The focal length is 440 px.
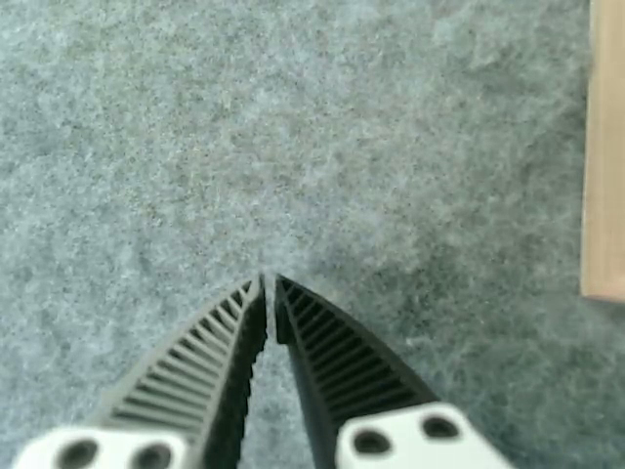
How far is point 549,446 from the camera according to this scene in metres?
0.128

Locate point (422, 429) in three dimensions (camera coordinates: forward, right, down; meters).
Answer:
(0.072, 0.020, 0.033)

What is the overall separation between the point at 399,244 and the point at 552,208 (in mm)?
47

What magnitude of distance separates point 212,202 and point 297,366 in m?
0.066

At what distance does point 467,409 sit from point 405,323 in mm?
30

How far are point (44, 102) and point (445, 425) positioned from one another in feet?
0.525

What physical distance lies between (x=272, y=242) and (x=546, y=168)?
0.087 metres

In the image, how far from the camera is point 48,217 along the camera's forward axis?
14.9 centimetres

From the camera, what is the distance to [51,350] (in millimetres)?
142

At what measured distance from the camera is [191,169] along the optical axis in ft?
0.486

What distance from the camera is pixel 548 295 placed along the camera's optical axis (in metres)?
0.133

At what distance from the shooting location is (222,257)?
142 millimetres

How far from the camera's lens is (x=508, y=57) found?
0.142 meters

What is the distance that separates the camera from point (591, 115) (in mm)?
135

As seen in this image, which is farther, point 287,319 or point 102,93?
point 102,93

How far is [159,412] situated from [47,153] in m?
0.114

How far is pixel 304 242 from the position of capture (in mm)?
141

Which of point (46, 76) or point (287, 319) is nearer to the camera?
point (287, 319)

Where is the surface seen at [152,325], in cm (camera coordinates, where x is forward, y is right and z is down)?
(14.1, -4.7, 3.1)

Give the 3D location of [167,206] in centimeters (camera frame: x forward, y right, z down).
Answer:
(14.6, -4.4, -0.7)
